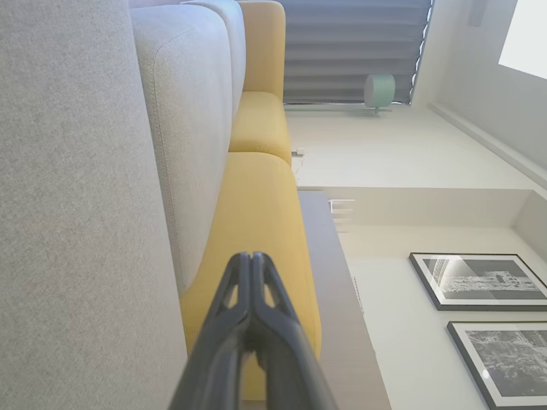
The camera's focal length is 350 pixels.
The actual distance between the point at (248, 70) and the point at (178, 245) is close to 2.34 metres.
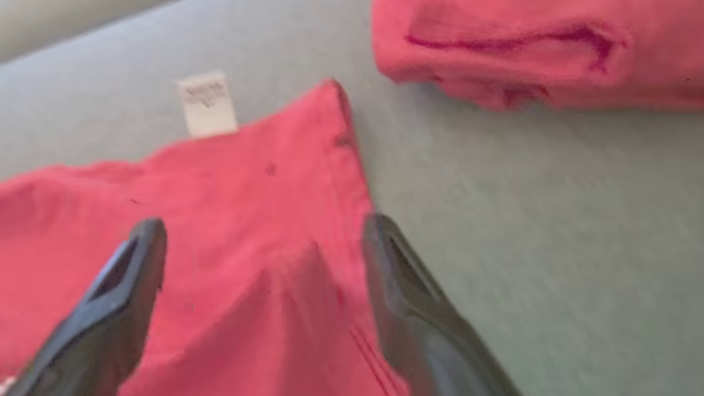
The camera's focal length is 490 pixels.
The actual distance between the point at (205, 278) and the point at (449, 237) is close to 0.10 metres.
